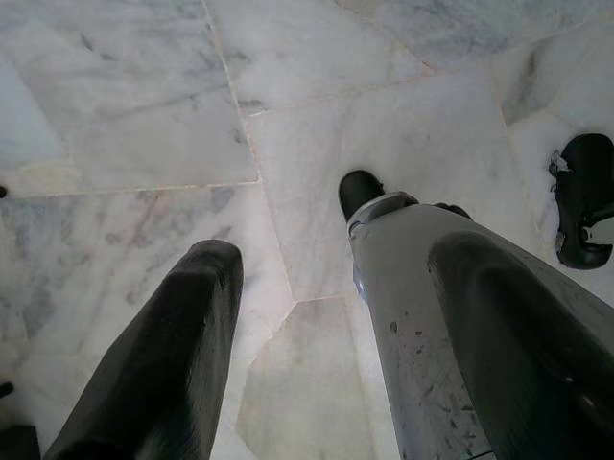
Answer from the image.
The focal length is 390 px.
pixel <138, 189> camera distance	64.2 cm
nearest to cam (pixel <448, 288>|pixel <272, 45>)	Pixel <448, 288>
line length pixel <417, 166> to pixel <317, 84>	19.6 cm
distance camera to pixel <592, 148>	55.0 cm
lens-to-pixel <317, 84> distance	58.5 cm
